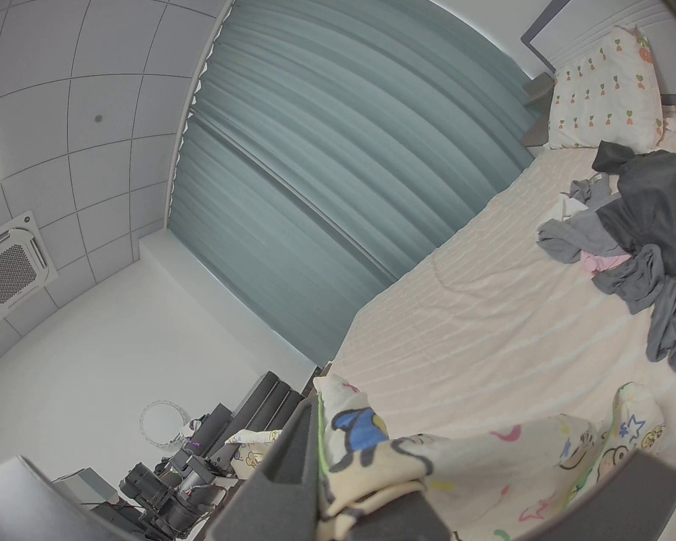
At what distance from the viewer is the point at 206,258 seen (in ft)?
8.35

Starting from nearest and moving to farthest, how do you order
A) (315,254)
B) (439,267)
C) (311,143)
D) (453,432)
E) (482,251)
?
(453,432)
(482,251)
(439,267)
(311,143)
(315,254)

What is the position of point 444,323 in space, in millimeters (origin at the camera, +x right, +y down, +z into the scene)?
(362, 173, 702)

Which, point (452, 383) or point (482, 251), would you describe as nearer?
point (452, 383)

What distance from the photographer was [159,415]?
1605 mm

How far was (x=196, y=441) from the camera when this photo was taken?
4.737ft

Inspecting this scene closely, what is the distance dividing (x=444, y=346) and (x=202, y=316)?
2646 mm

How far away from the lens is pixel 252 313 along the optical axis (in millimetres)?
2651

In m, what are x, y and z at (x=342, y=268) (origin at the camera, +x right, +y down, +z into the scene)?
(0.040, -0.014, 1.902)

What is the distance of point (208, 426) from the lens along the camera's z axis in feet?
5.24

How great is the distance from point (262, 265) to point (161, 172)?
1622mm

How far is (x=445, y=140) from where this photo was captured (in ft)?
3.96

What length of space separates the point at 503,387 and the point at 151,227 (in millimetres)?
3541

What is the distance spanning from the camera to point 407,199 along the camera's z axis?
1.46 metres

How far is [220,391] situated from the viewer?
2150 millimetres

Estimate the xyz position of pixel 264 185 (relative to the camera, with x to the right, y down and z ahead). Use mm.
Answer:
(-624, -738, 1792)

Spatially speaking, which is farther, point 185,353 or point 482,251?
point 185,353

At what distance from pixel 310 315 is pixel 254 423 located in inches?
50.94

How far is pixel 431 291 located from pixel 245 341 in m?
2.21

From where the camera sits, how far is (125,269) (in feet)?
7.35

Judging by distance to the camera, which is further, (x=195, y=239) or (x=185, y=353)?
(x=195, y=239)

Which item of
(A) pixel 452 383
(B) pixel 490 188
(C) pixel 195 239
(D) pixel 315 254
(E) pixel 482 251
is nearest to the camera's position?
(A) pixel 452 383

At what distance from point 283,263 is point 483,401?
196.7 centimetres
